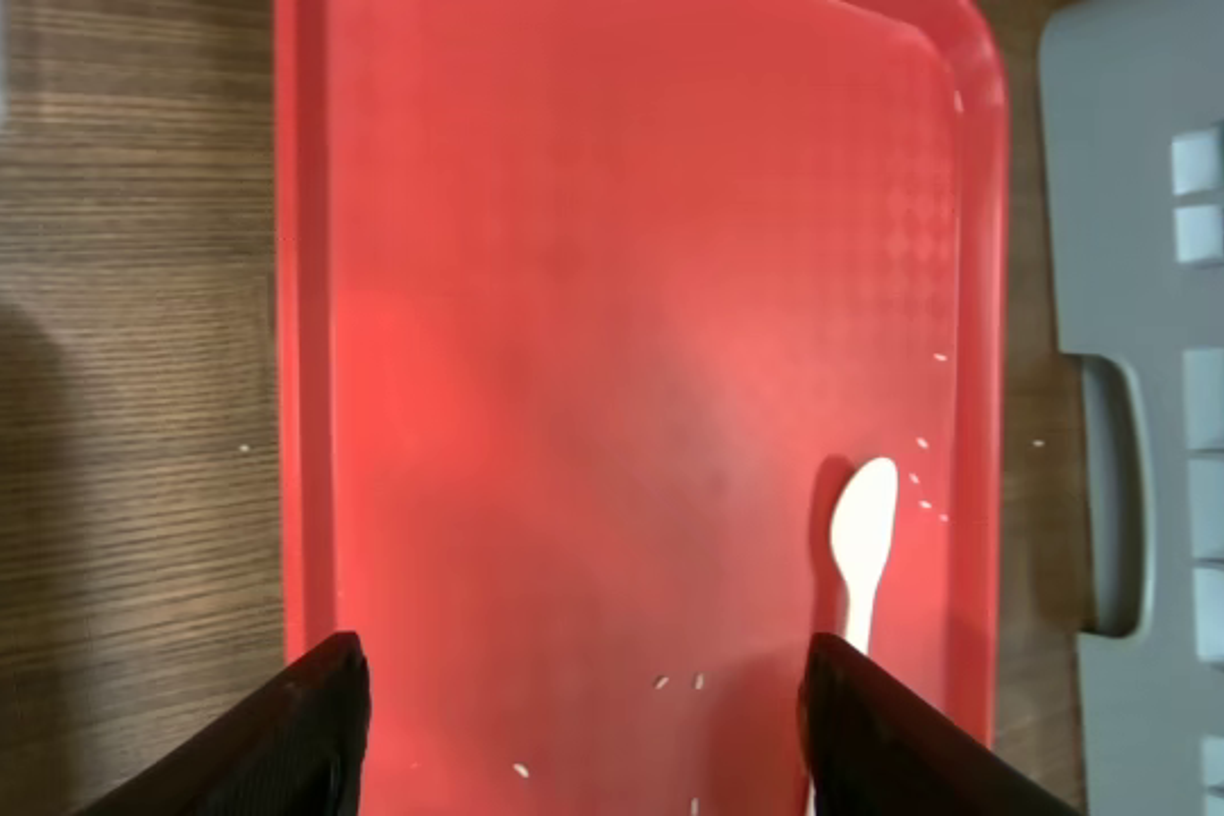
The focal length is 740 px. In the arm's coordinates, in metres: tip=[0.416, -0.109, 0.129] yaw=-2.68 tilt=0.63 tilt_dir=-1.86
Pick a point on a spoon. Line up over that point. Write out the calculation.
Spoon: pixel (860, 531)
Where the gripper would land: (381, 518)
Offset right in the image ≈ 0.187 m
Offset up in the image ≈ -0.016 m
Image right, in the arm's axes = (cos(yaw), sin(yaw)) = (cos(-2.68), sin(-2.68)) = (-0.895, -0.445)
Image up, in the arm's axes = (-sin(yaw), cos(yaw)) = (0.445, -0.895)
Move = offset right × image right + offset up × image up = 0.187 × (-0.895, -0.445) + (-0.016) × (0.445, -0.895) = (-0.174, -0.069) m
Goal = tip + move = (0.416, -0.109) + (-0.174, -0.069) = (0.242, -0.178) m
Distance to move = √((-0.174)² + (-0.069)²) = 0.187 m
Already lined up (within 0.02 m)? 0.187 ≥ 0.02, so no
